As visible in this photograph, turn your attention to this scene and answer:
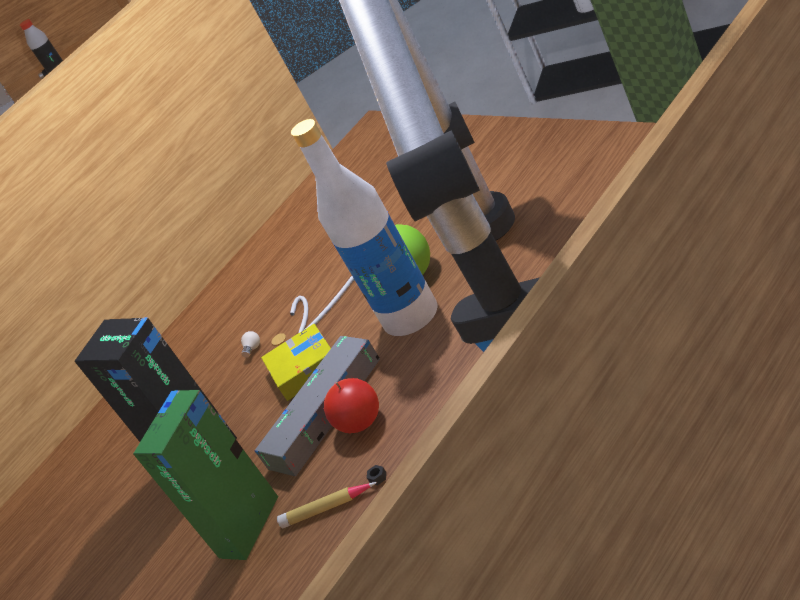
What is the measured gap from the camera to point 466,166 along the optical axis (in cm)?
106.4

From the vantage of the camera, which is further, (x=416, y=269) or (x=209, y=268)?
(x=209, y=268)

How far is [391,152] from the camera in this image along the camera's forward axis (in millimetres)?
1922

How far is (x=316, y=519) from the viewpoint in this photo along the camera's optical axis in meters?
1.392

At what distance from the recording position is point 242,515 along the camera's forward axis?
4.559 ft

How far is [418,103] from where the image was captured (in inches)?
43.85

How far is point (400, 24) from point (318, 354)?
42.0cm

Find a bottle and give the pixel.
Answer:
(366, 239)

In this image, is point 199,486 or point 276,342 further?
point 276,342

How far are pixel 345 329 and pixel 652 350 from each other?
0.585 metres

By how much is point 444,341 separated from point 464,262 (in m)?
0.416

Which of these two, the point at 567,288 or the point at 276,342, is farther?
the point at 276,342

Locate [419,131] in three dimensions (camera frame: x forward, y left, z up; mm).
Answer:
(1094, -17, 147)

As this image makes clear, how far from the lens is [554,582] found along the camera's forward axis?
1.067 m

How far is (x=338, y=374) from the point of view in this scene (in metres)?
1.508

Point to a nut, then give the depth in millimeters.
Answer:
(374,476), 1389 millimeters

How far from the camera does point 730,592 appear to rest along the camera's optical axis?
1302 millimetres

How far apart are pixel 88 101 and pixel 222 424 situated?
0.706 m

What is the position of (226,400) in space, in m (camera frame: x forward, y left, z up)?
(1.629, 0.225, -0.130)
